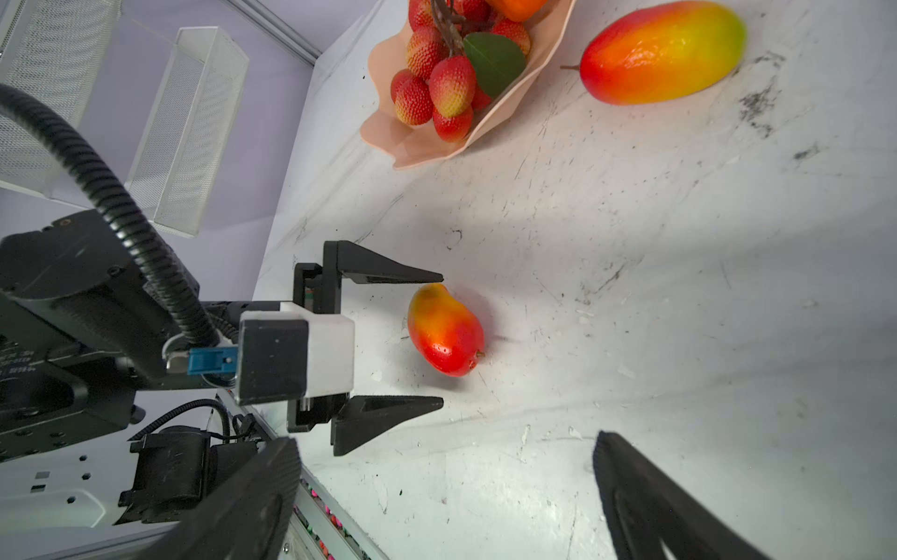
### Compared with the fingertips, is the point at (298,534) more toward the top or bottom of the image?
bottom

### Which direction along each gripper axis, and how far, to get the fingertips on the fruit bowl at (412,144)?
2.7 cm to the left, 5.0 cm up and 28.2 cm forward

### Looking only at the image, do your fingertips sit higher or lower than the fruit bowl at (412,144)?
lower

